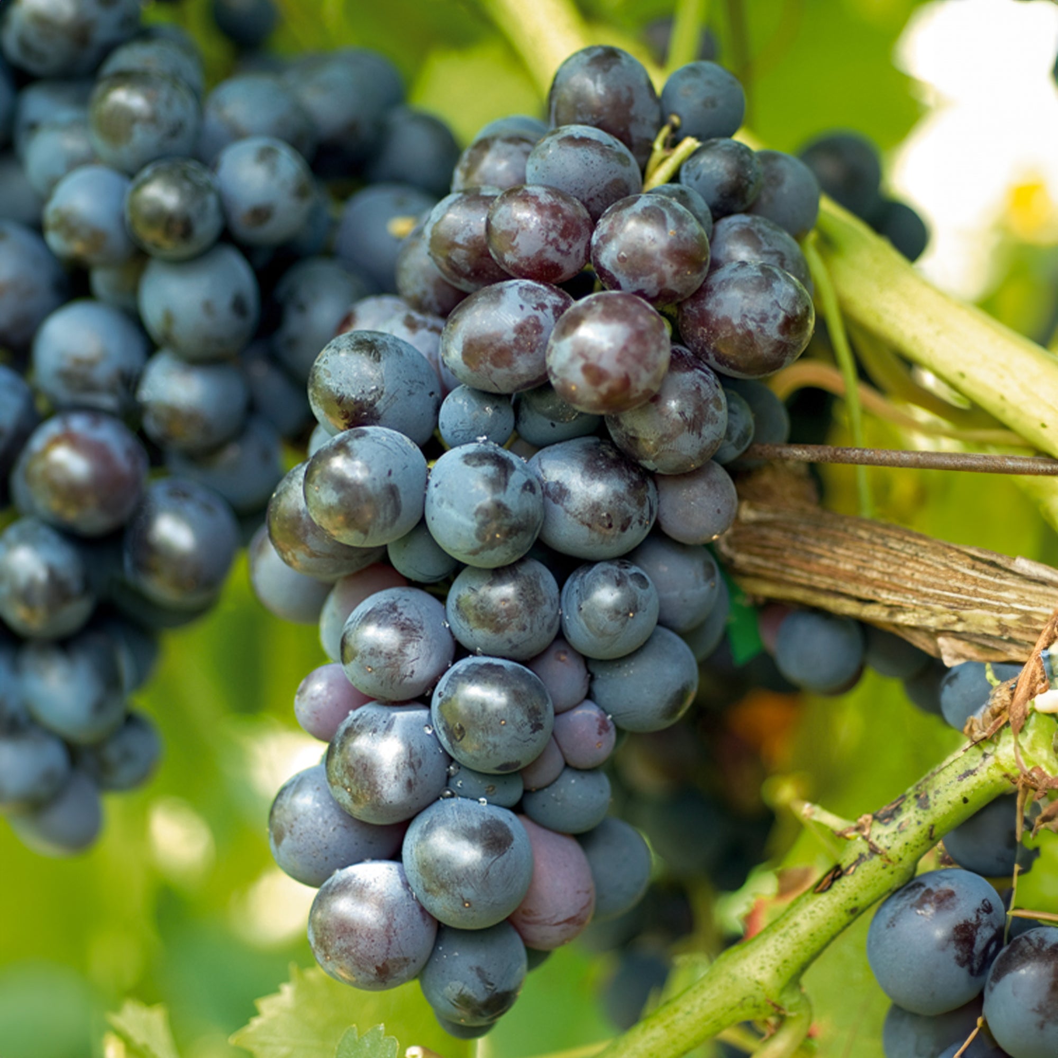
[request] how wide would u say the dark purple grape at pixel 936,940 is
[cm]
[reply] 1.5 cm
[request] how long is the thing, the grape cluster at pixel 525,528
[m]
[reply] 0.116 m
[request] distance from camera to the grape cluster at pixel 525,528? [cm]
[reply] 19.4 cm
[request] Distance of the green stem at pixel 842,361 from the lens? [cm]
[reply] 23.9 cm
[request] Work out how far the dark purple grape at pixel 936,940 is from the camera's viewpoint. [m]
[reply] 0.200 m
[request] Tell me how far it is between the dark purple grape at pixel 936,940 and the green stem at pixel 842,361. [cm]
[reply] 8.4 cm
